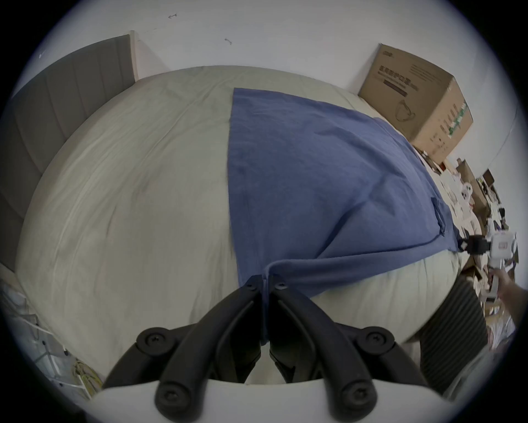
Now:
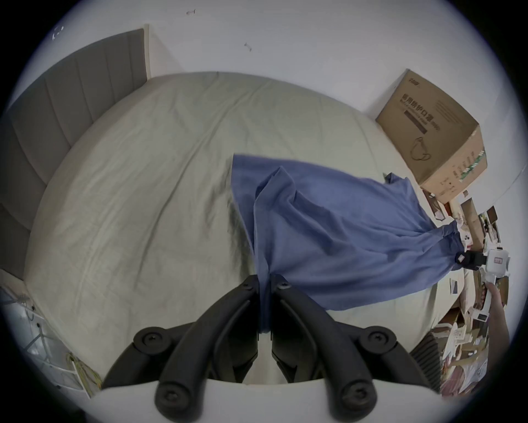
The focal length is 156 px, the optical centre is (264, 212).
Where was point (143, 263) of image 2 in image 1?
[132, 189]
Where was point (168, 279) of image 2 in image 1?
[158, 198]
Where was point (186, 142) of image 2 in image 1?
[180, 104]
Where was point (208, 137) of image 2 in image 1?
[201, 99]
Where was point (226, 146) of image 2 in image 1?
[218, 102]
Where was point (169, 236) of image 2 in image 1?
[164, 161]
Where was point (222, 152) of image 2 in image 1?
[215, 105]
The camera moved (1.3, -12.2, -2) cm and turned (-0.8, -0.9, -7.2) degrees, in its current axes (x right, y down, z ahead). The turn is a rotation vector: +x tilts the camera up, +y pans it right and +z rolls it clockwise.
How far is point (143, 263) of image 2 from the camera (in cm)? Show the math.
Same point in image 1: (132, 189)
Lens distortion: too large to triangulate
Estimated depth ≈ 17.1 cm
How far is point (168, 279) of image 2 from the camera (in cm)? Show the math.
Same point in image 1: (158, 198)
Lens distortion: too large to triangulate
Estimated depth ≈ 17.1 cm
